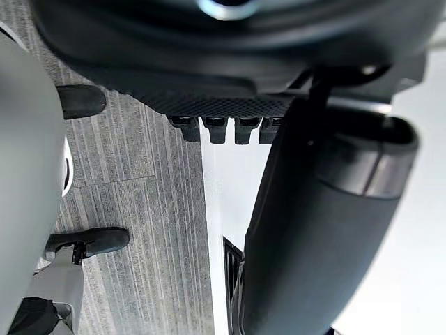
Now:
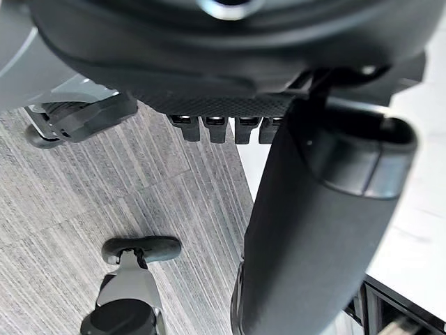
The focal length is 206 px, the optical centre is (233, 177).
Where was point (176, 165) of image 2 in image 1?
[142, 169]
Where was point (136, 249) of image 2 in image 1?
[76, 243]
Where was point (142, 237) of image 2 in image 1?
[87, 230]
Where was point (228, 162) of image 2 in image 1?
[191, 177]
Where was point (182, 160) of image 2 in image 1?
[149, 165]
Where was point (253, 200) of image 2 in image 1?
[206, 216]
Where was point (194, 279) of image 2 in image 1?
[131, 285]
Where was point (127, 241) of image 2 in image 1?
[68, 236]
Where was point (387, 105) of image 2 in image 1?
on the gripper
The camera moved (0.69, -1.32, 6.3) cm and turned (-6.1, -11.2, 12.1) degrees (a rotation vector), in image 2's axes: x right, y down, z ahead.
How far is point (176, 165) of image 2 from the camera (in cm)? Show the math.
Same point in image 1: (142, 169)
Lens distortion: small
Corrected for the turn = (142, 169) rotated by (6.1, 11.2, -12.1) degrees = (184, 162)
Disparity in x = 184 − 176 = 8 px, too small to triangulate
Depth ≈ 53.6 cm
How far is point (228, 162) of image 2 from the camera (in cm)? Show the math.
Same point in image 1: (191, 177)
Lens distortion: small
Corrected for the turn = (191, 177) rotated by (6.1, 11.2, -12.1) degrees = (230, 160)
Disparity in x = 230 − 228 = 2 px, too small to triangulate
Depth ≈ 58.2 cm
